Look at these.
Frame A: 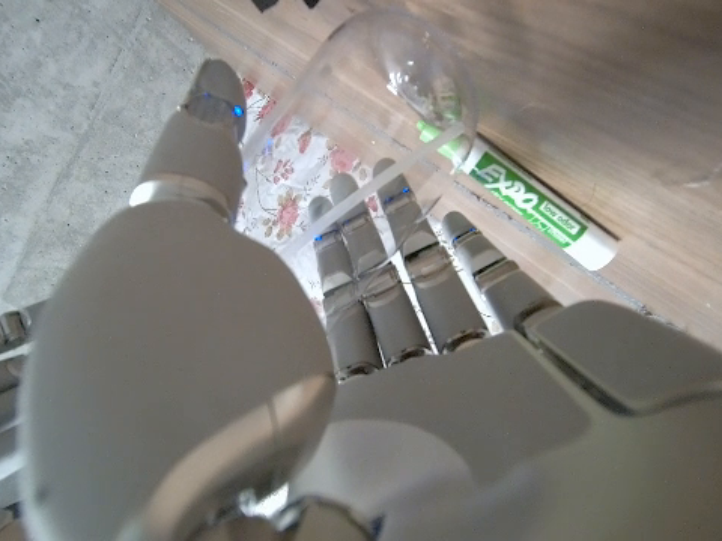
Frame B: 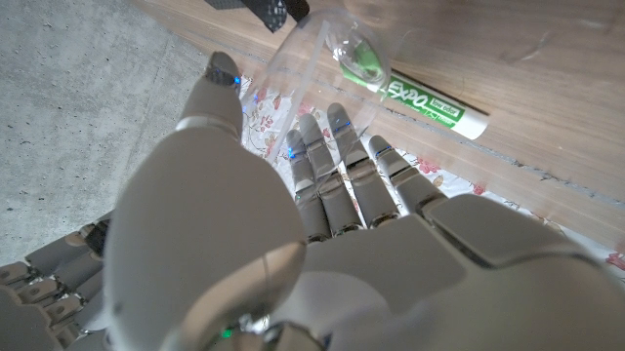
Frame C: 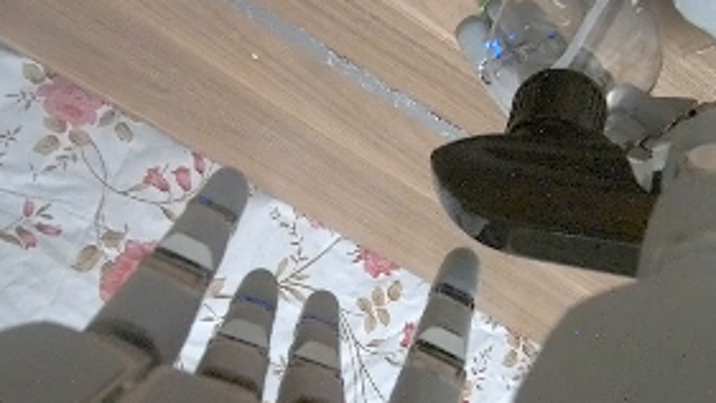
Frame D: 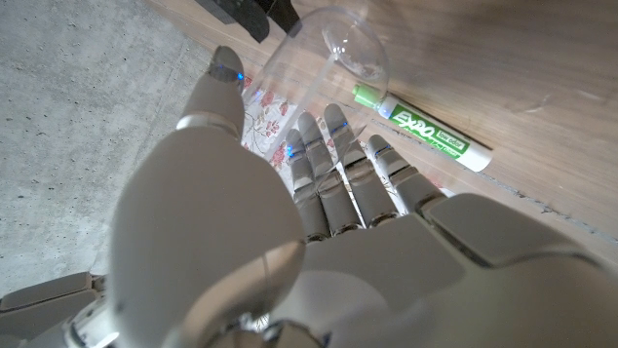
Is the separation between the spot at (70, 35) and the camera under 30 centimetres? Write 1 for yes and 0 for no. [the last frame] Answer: 0
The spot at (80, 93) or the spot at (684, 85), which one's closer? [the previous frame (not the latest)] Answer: the spot at (684, 85)
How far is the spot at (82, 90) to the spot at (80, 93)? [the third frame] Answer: 0.5 centimetres
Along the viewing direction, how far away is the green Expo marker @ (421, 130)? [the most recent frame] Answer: 18.2 centimetres
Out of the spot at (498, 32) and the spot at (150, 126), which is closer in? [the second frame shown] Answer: the spot at (498, 32)
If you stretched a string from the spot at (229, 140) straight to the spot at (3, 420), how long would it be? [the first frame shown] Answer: 20.9 centimetres
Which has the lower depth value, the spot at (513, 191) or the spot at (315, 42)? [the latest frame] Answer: the spot at (315, 42)
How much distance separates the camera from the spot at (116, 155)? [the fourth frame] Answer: 70.2 centimetres
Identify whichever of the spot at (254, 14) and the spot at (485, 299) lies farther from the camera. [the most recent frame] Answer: the spot at (254, 14)
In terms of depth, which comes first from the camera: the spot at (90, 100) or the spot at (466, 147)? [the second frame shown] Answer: the spot at (466, 147)
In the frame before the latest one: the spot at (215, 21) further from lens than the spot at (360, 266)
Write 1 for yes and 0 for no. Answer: 0
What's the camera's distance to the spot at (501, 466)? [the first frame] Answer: 5.0 centimetres
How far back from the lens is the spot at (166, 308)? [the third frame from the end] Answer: 3.9 centimetres
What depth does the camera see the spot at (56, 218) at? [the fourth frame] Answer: 66.6 centimetres
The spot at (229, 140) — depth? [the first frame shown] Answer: 8.5 centimetres
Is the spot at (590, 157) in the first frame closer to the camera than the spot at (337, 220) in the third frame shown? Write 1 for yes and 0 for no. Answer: 1
